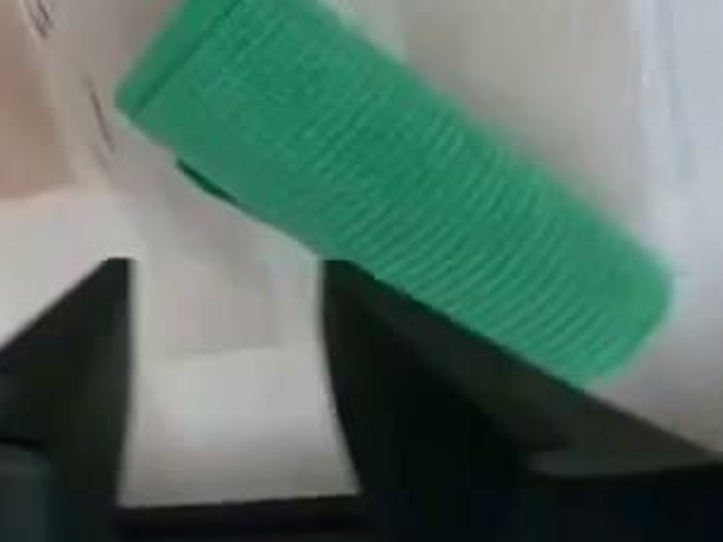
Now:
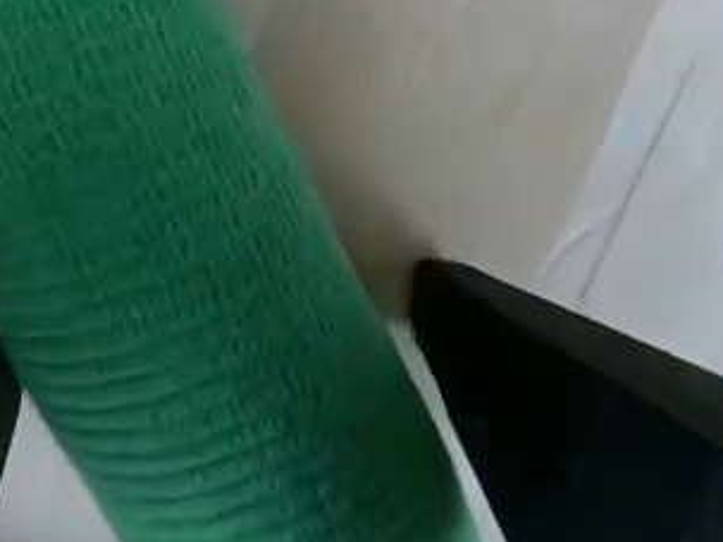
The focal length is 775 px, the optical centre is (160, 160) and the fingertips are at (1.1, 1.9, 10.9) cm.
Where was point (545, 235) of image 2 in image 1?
[630, 84]
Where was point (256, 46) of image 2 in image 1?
[408, 60]
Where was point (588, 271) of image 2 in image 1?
[669, 91]
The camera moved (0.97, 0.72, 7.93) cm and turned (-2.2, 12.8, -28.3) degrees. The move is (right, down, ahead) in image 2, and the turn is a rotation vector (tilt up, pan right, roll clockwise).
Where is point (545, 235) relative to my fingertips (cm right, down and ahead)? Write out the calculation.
Same point in image 1: (630, 84)
Lens distortion: small
Without the rotation = (630, 84) rotated by (2.2, -12.8, 28.3) degrees = (413, 234)
Shift in x = 413 - 545 = -132 px
Pixels from centre = 413 - 160 = 253 px
Depth = (focal length * move right - pixels from centre * move ahead) / shift = (775 * 0.97 - 253 * 7.93) / (-132) = (751.75 - 2006.29) / (-132) = -1254.54 / (-132) = 9.5 cm
Right of the camera = (x - centre x) * depth / focal length = (545 - 160) * 9.5 / 775 = 4.7 cm
Down from the camera = (y - centre y) * depth / focal length = (235 - 160) * 9.5 / 775 = 0.9 cm
Offset = (right, down, depth) - fingertips = (4.7, 0.9, 9.5) - (1.1, 1.9, 10.9) = (3.6, -1.0, -1.4) cm
Between the fingers? maybe
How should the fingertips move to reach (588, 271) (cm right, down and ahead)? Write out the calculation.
Same point in image 1: (669, 91)
Lens distortion: small
Without the rotation = (669, 91) rotated by (2.2, -12.8, 28.3) degrees = (437, 255)
Shift in x = 437 - 588 = -151 px
Pixels from centre = 437 - 160 = 277 px
Depth = (focal length * move right - pixels from centre * move ahead) / shift = (775 * 0.97 - 277 * 7.93) / (-151) = (751.75 - 2196.61) / (-151) = -1444.86 / (-151) = 9.6 cm
Right of the camera = (x - centre x) * depth / focal length = (588 - 160) * 9.6 / 775 = 5.3 cm
Down from the camera = (y - centre y) * depth / focal length = (271 - 160) * 9.6 / 775 = 1.4 cm
Offset = (right, down, depth) - fingertips = (5.3, 1.4, 9.6) - (1.1, 1.9, 10.9) = (4.2, -0.5, -1.3) cm
Between the fingers? maybe
